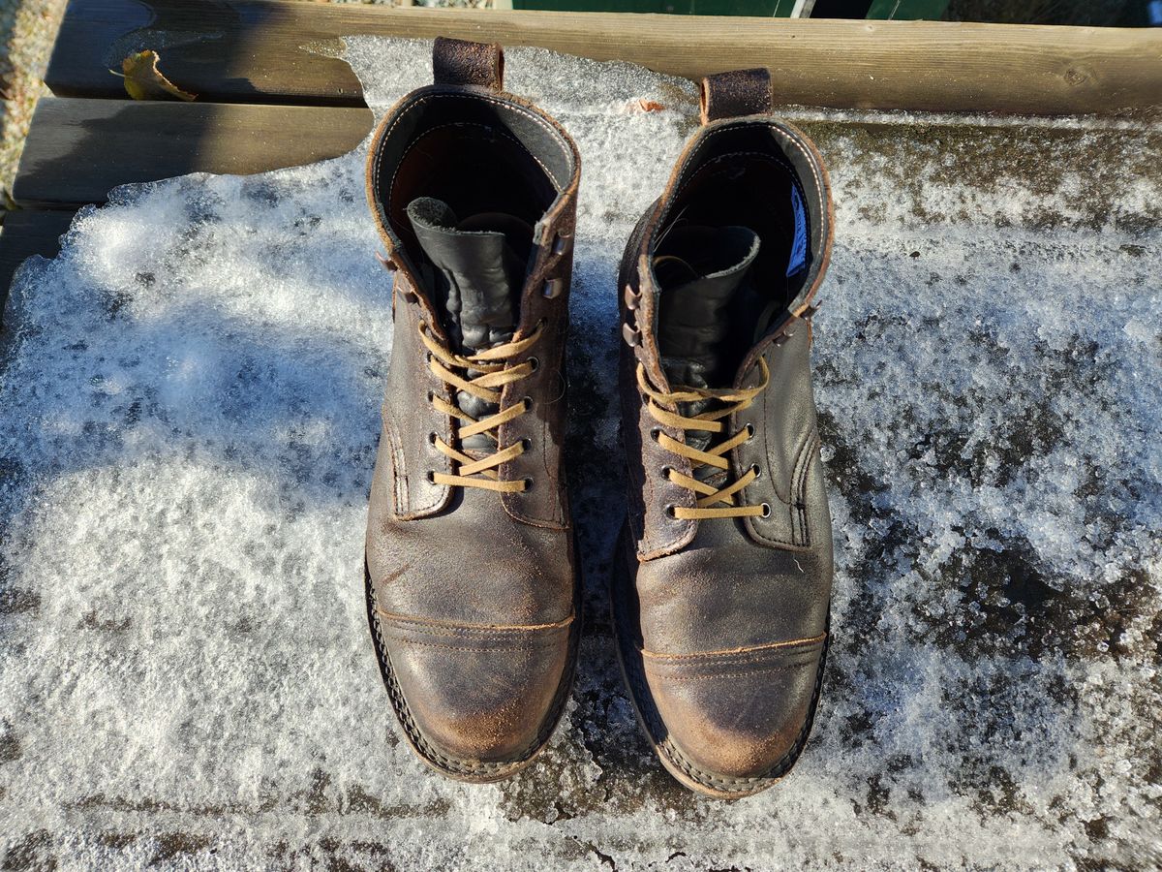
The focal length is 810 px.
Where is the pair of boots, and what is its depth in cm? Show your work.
Location: (680, 434)
Opposite edges: (500, 50), (686, 783)
Span in the image = sqrt((686 - 500)^2 + (783 - 50)^2) = 756 px
Real span ≈ 37.2 cm
Depth = focal length * real span / span in the image = 810 * 37.2 / 756 = 39.9 cm
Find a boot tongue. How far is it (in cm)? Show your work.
Location: (472, 283)
Opposite edges: (446, 203), (490, 450)
Span in the image = sqrt((490 - 446)^2 + (450 - 203)^2) = 251 px
Real span ≈ 11.8 cm
Depth = focal length * real span / span in the image = 810 * 11.8 / 251 = 38.1 cm
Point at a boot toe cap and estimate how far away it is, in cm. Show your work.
Location: (477, 687)
Opposite edges: (394, 675), (559, 699)
Span in the image = sqrt((559 - 394)^2 + (699 - 675)^2) = 167 px
Real span ≈ 8.1 cm
Depth = focal length * real span / span in the image = 810 * 8.1 / 167 = 39.3 cm
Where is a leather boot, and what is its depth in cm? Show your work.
Location: (476, 422)
Opposite edges: (471, 45), (476, 777)
Span in the image = sqrt((476 - 471)^2 + (777 - 45)^2) = 732 px
Real span ≈ 36.1 cm
Depth = focal length * real span / span in the image = 810 * 36.1 / 732 = 39.9 cm
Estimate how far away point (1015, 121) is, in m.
0.566
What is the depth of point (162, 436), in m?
0.498
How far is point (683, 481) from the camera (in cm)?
39.5
